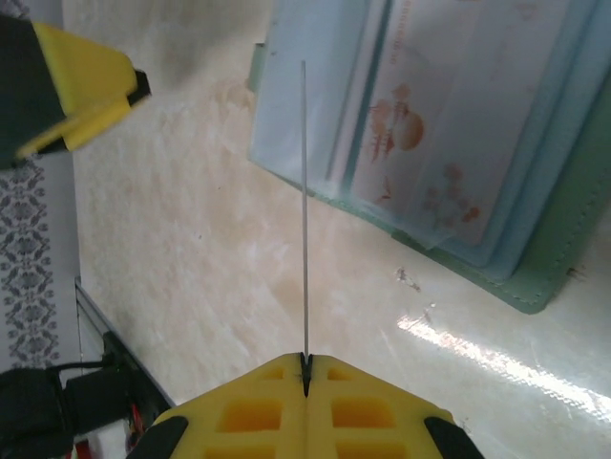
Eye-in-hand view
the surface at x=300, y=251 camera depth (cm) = 20.0
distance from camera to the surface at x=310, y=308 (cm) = 19.8
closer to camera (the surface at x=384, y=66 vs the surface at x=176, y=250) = surface at x=384, y=66
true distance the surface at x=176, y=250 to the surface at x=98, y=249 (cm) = 26.8
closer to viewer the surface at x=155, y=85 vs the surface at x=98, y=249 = surface at x=155, y=85
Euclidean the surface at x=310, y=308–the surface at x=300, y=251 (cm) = 3.1
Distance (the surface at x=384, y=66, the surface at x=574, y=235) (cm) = 8.2
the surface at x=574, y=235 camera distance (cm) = 10.5
